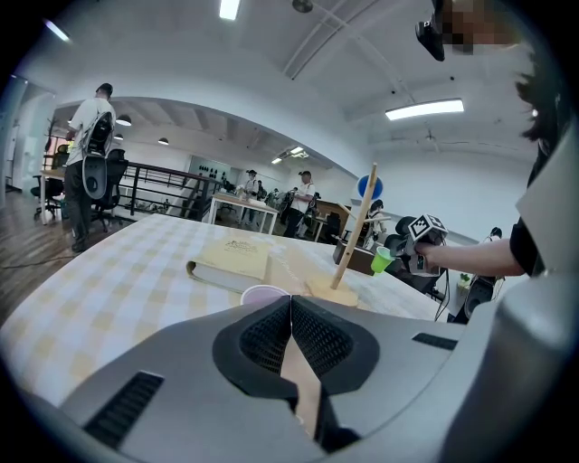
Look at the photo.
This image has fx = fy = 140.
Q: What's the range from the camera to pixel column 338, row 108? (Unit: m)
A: 2.57 m.
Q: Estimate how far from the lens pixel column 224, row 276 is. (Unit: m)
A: 0.25 m.
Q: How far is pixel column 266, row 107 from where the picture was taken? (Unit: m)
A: 2.08 m.
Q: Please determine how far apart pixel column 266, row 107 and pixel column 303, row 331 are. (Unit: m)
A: 3.18 m.
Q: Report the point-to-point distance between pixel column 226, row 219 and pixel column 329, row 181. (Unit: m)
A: 3.80 m.
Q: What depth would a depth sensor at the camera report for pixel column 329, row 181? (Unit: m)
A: 4.80 m.
